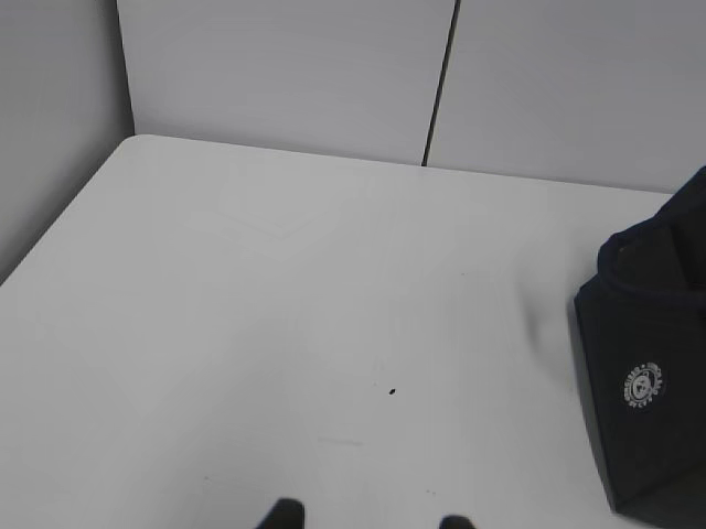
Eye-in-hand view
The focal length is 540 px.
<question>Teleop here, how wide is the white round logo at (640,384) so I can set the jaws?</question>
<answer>2.2 cm</answer>
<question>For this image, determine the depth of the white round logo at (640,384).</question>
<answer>33.6 cm</answer>
